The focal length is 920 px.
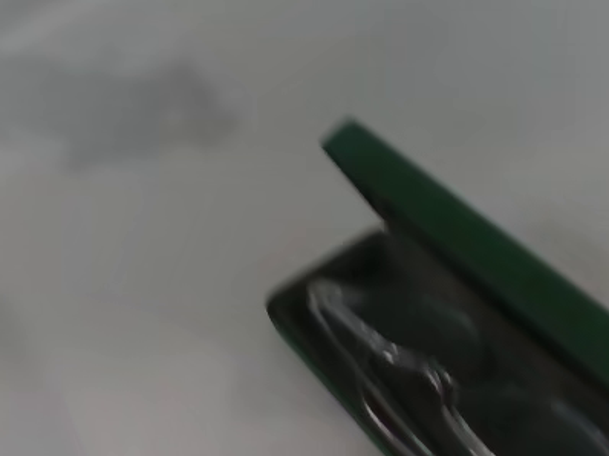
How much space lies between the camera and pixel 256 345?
0.395m

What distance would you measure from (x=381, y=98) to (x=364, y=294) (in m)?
0.136

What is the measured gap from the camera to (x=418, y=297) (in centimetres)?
37.8

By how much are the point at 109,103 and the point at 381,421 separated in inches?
11.34

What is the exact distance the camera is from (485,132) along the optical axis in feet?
1.456

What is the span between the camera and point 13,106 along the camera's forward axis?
57.1 cm

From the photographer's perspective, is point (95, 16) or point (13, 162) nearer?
point (13, 162)

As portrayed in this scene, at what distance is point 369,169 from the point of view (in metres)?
0.335

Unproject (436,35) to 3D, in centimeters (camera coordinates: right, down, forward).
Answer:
(7.2, -10.4, 50.6)

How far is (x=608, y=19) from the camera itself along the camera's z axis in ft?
1.564

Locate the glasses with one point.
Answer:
(476,452)

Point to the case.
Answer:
(527, 302)

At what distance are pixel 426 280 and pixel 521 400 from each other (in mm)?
70

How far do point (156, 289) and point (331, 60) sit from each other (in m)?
0.170

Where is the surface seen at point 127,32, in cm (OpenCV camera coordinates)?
(-11.0, -12.1, 59.7)

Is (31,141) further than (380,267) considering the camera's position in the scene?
Yes

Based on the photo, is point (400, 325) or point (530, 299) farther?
point (400, 325)

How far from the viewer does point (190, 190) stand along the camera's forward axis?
18.68 inches

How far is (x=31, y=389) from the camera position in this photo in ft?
1.341
